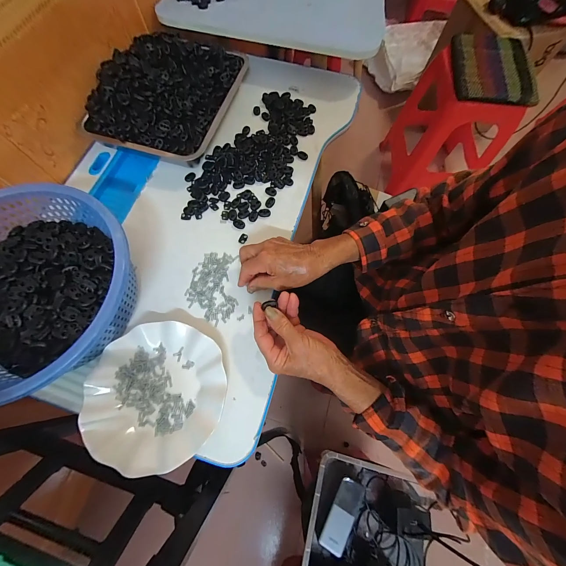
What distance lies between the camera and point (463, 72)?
2.948 feet

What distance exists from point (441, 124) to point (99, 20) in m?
1.092

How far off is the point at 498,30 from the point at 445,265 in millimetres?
1400

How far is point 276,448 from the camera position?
0.906 meters

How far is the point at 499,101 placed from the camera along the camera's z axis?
850 mm

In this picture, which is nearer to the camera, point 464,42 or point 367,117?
point 464,42

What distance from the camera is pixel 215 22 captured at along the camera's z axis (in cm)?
55.4

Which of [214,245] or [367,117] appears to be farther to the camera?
[367,117]

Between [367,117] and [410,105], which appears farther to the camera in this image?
[367,117]

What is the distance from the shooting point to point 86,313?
0.335m

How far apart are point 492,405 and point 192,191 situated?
508 mm

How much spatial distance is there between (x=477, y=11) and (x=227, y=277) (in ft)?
5.403

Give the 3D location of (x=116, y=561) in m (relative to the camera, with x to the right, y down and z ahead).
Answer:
(-0.221, 0.370, 0.340)

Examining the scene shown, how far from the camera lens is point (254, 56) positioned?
596 millimetres

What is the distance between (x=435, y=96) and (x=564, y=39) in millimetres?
547

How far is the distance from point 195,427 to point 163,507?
21.1cm

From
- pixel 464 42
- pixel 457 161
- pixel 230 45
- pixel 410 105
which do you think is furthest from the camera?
pixel 457 161

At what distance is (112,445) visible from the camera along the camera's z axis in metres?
0.325

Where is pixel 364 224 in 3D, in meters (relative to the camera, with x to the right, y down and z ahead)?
(0.121, -0.087, 0.380)

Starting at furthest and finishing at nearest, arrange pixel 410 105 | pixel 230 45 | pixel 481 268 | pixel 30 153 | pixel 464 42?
pixel 410 105 > pixel 464 42 > pixel 230 45 > pixel 30 153 > pixel 481 268

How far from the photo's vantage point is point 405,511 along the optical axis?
49.9cm

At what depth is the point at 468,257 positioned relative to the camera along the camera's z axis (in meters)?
0.271

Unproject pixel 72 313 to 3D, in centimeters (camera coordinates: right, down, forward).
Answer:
(-27.4, 4.0, 33.3)
